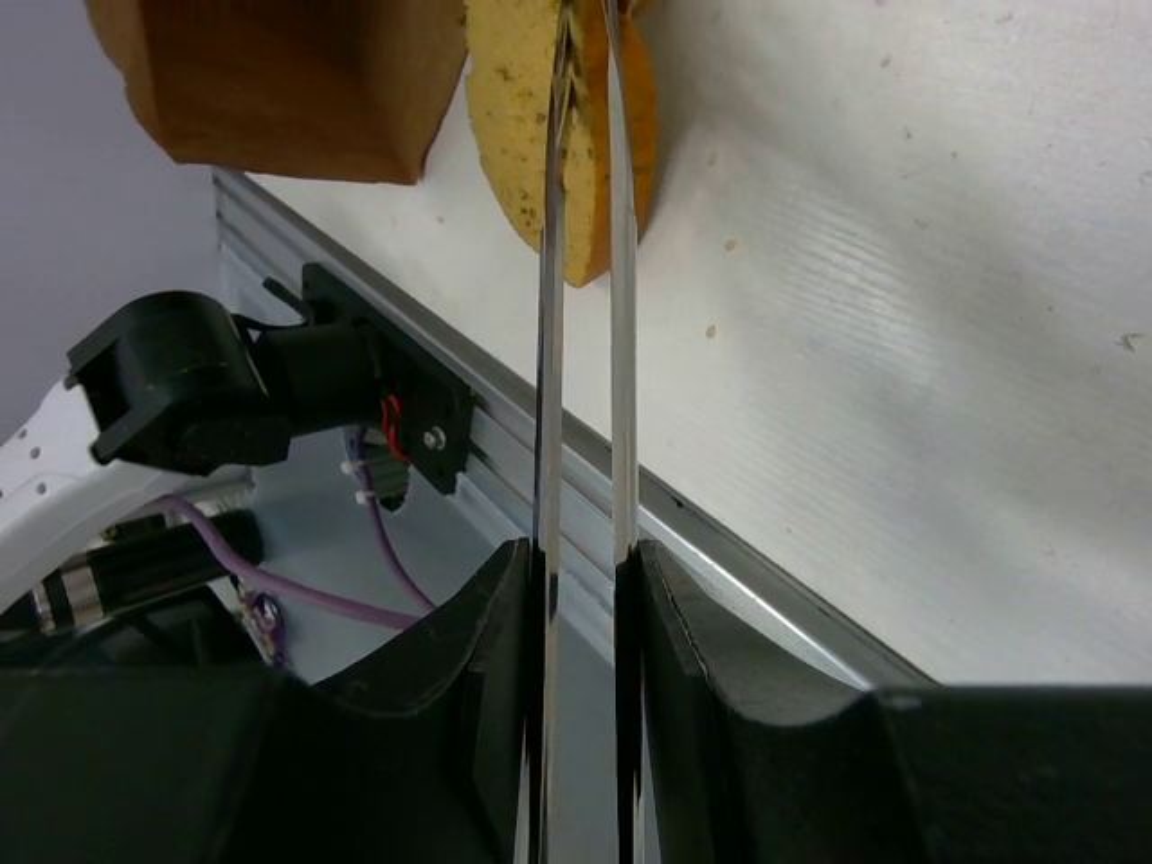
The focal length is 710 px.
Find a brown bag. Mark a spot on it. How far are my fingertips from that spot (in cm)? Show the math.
Where the fingertips would meet: at (583, 528), depth ≈ 14.9 cm
Brown bag: at (301, 89), depth ≈ 33.8 cm
Ahead = object depth - fingertip depth = 33.8 - 14.9 = 18.9 cm
Right of the fingertips ≈ -13.8 cm
Down from the fingertips ≈ -18.9 cm
Total distance = √(ahead² + right² + down²) = √(18.9² + (-13.8)² + (-18.9)²) = 30.1 cm
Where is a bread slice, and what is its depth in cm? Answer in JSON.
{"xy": [510, 31], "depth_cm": 22.8}
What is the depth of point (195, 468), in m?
0.36
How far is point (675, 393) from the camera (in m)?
0.27
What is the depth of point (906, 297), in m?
0.20
